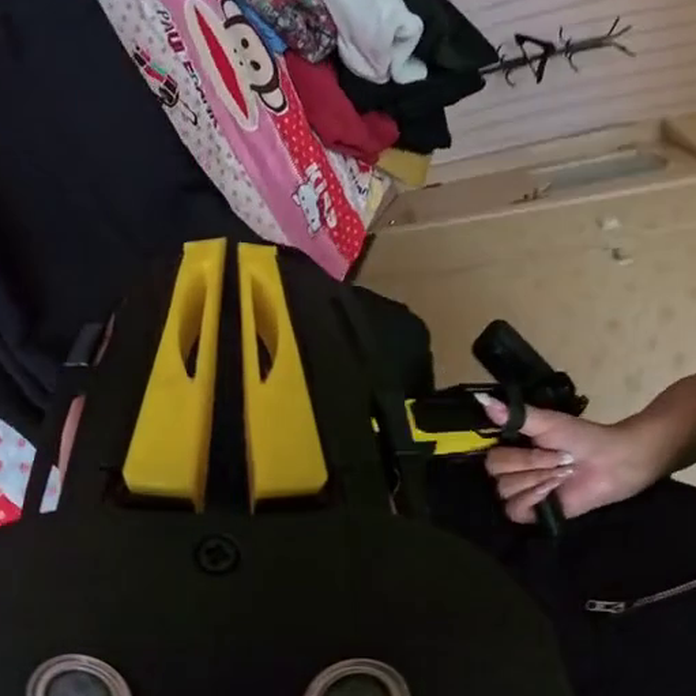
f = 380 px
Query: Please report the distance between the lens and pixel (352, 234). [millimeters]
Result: 612 mm or so.
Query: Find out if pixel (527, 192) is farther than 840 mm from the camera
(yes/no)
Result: yes
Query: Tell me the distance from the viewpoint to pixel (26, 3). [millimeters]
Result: Roughly 129 mm.
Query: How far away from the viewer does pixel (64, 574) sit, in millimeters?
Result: About 42 mm from the camera.
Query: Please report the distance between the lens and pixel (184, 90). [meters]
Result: Somewhere near 0.315 m.
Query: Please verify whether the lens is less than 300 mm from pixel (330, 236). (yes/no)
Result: no
